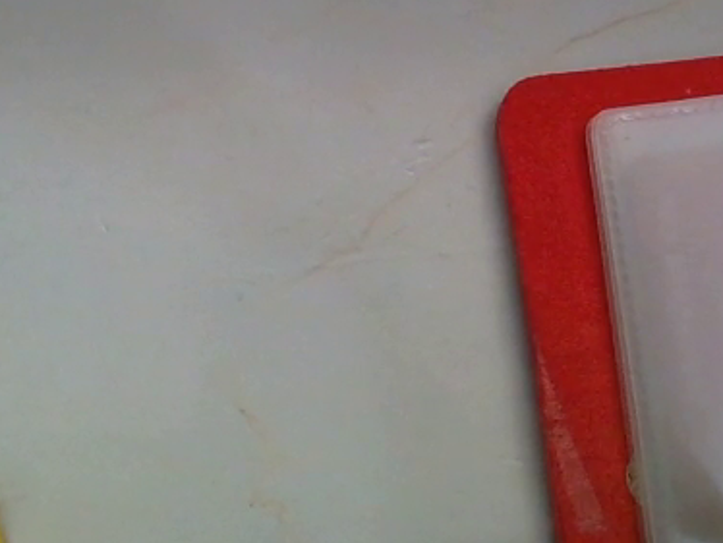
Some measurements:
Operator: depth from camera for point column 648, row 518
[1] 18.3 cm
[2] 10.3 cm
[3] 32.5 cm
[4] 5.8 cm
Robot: 2
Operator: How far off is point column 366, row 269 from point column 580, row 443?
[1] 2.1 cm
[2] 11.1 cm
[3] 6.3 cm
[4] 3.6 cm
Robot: 4
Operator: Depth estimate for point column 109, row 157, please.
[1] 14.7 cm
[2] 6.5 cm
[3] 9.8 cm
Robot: 3
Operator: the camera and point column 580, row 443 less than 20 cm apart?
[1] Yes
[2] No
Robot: 1
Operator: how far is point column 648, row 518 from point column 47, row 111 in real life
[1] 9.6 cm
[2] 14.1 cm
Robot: 1
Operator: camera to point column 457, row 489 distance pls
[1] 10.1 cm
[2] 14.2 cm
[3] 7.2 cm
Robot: 1
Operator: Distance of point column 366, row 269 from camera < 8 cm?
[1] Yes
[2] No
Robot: 2
